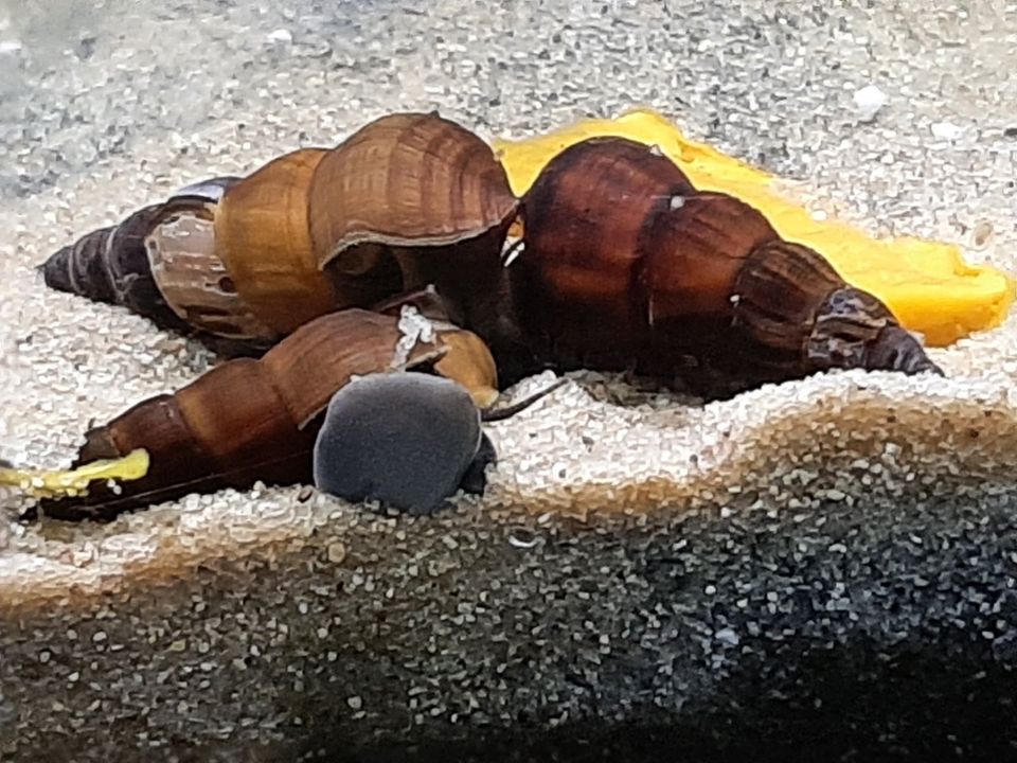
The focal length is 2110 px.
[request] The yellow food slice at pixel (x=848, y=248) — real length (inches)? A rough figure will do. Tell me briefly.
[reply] 2 inches, roughly.
